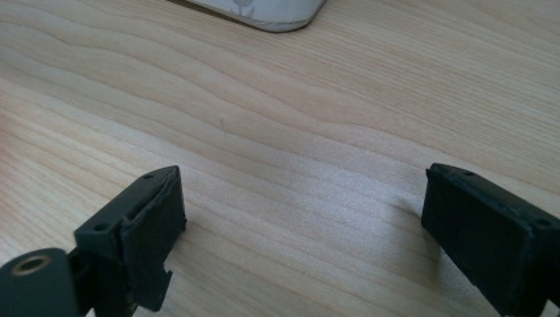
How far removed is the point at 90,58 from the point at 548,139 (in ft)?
0.682

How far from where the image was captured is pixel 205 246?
97 mm

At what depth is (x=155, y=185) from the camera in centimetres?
7.3

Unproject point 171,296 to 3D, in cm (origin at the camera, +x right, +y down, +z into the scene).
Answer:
(-3.4, 4.3, 8.9)

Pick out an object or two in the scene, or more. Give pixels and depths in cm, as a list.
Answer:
- bin [264,15]: 13.8 cm

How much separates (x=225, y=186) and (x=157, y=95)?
0.055 metres

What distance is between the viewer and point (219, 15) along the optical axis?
0.153 meters

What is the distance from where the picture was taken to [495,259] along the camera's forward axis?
63 millimetres

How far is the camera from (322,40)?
144mm

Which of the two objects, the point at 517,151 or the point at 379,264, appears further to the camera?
the point at 517,151

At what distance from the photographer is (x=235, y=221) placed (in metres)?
0.101

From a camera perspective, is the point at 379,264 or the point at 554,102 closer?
the point at 379,264

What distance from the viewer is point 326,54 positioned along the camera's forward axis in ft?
0.459

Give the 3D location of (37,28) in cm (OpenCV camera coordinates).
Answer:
(-12.6, -6.7, 14.8)

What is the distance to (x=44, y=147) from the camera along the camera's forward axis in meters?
0.115

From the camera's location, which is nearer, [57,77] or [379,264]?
[379,264]

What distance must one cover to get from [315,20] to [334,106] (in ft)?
0.187
